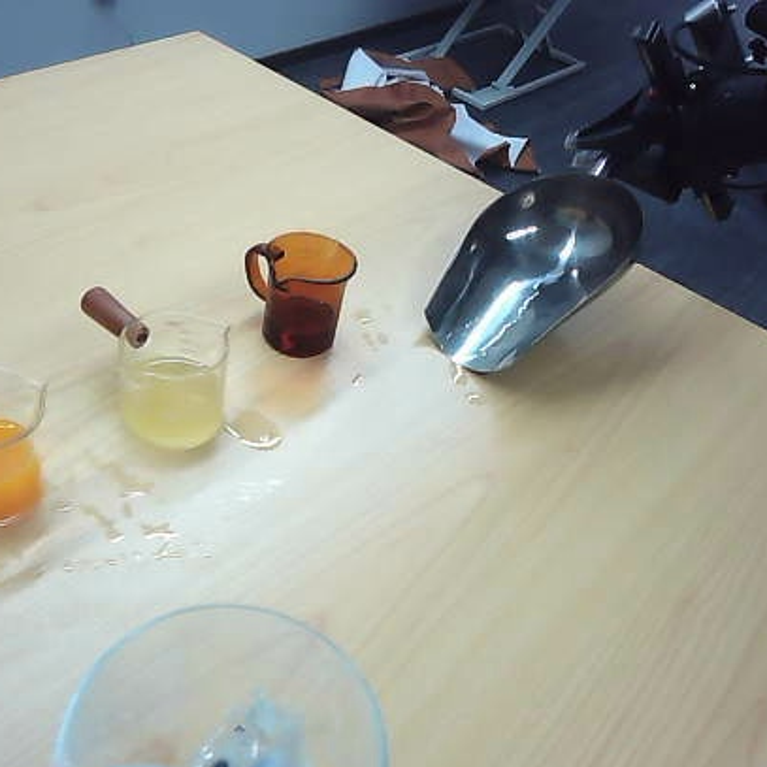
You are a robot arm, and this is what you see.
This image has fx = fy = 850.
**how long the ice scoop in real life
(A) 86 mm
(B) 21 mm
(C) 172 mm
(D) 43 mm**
C

